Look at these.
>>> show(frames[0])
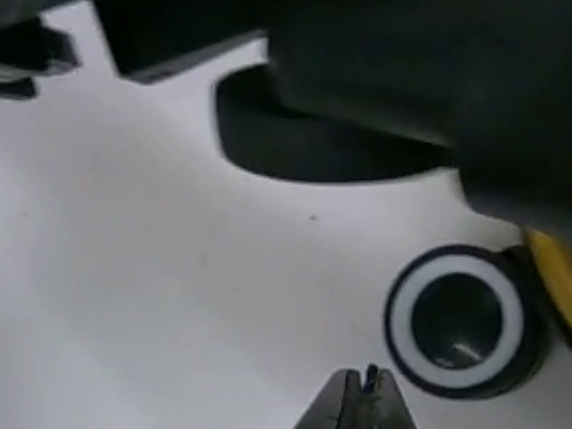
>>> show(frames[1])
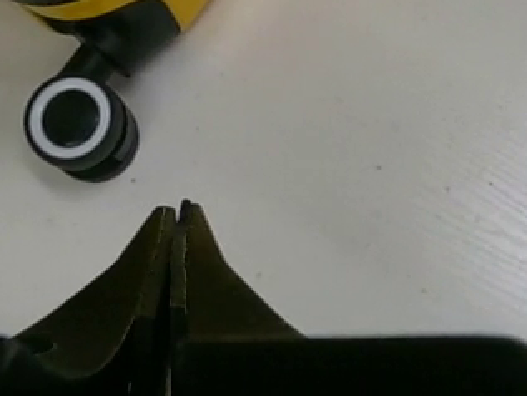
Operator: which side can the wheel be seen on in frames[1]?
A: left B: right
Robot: A
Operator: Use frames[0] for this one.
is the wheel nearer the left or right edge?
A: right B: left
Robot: A
